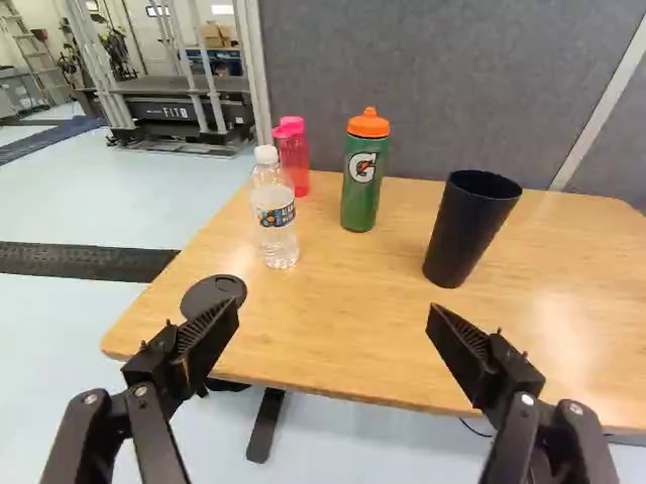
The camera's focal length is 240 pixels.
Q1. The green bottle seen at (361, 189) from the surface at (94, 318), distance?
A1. approx. 1430mm

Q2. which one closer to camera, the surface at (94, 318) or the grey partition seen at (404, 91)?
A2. the grey partition seen at (404, 91)

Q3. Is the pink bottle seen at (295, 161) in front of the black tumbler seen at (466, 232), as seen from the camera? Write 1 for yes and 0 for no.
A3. 0

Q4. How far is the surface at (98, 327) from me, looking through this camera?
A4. approx. 1088mm

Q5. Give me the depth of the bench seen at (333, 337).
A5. approx. 318mm

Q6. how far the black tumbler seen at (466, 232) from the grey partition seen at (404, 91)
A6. approx. 467mm

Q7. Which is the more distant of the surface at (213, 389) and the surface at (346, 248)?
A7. the surface at (213, 389)

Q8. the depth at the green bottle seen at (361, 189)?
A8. approx. 429mm

